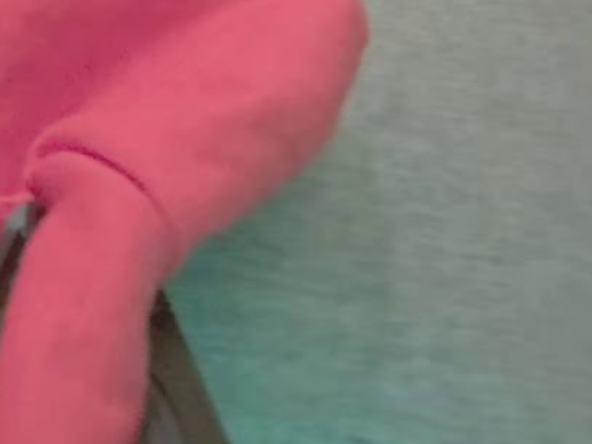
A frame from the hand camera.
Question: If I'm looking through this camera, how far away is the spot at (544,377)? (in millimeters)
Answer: ~146mm

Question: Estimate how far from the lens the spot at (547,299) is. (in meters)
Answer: ~0.155m

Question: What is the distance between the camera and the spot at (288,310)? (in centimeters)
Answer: ~13.4cm

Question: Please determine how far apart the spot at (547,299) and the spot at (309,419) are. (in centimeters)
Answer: ~5.6cm

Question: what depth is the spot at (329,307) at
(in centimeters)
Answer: ~13.7cm

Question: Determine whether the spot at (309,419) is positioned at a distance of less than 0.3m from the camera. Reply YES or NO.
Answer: YES

